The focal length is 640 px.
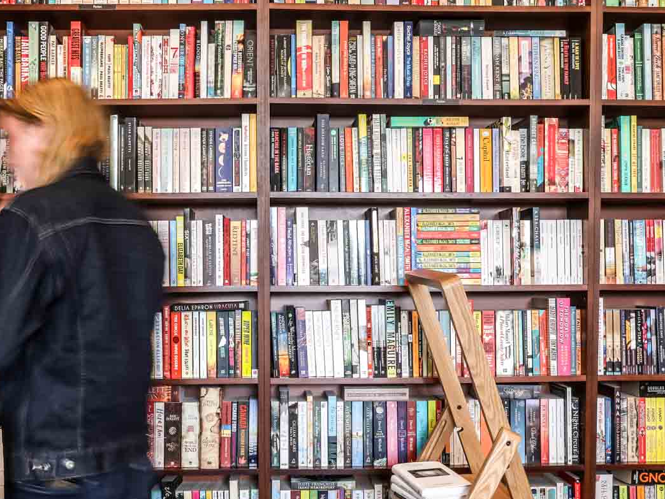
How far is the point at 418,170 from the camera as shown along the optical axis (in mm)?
2261

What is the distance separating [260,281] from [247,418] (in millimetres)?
477

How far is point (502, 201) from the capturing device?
2.45 meters

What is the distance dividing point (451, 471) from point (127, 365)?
3.60 ft

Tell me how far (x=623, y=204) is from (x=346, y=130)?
113 cm

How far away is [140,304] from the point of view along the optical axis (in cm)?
135

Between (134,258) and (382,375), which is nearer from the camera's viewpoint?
(134,258)

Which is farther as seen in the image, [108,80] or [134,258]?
[108,80]

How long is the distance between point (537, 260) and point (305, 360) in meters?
0.88

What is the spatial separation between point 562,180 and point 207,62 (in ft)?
4.23

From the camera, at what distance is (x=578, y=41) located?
2305 mm

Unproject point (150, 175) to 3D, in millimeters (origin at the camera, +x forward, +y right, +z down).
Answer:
(2171, -625, -254)

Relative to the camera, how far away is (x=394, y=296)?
7.78ft

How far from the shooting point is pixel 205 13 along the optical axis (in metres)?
2.22

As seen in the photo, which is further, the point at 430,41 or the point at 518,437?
the point at 430,41

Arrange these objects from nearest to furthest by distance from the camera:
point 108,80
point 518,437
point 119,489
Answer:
point 119,489 < point 518,437 < point 108,80

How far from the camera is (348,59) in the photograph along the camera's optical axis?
2.24m

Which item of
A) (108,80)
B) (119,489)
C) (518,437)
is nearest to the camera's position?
(119,489)

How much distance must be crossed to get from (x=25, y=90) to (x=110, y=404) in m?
0.69

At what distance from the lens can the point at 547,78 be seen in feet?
7.55

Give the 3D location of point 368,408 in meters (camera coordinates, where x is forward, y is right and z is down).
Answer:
(2.21, 0.12, 0.55)

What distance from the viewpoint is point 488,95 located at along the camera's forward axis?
229cm

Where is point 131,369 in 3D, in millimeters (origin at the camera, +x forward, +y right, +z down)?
(1312, -423, 250)
